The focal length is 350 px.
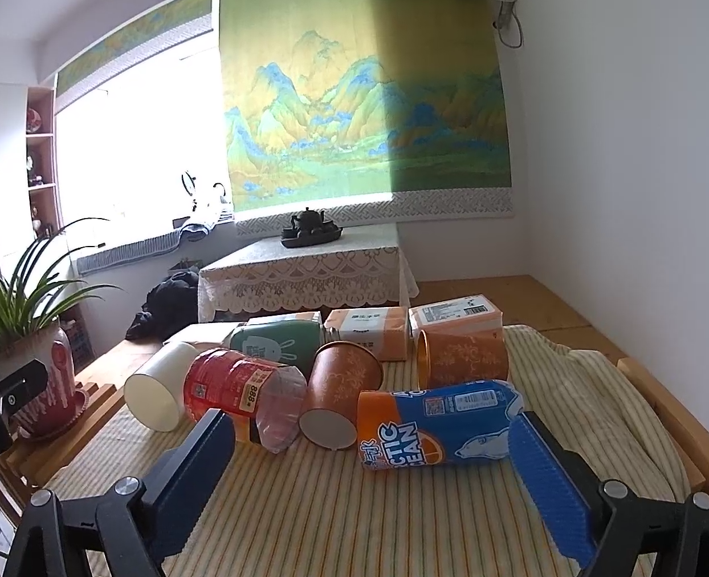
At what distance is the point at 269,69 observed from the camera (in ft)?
5.10

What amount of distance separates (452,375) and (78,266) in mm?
2718

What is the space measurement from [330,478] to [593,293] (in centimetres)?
123.6

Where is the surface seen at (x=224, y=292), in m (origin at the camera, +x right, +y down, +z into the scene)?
(-0.461, 0.010, 1.194)

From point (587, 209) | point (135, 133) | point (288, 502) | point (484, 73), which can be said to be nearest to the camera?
point (288, 502)

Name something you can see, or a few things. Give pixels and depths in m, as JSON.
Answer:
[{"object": "white wall", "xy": [653, 174], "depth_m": 0.667}, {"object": "orange-blue can", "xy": [437, 425], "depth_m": 0.231}]

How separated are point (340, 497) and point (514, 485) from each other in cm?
13.6

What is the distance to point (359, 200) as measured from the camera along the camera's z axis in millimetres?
1737

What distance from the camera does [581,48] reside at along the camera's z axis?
2.745ft

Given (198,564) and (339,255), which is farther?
(339,255)

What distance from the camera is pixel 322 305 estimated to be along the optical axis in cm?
116.8

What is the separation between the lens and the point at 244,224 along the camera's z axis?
71.20 inches

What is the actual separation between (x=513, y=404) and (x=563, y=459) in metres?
0.17

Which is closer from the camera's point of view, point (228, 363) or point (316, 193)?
point (228, 363)

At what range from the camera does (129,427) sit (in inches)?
13.14

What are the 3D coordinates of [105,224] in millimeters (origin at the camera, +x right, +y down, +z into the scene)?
(-2067, -567, 2361)

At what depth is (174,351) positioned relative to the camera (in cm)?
36.7

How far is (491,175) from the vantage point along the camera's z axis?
1628mm
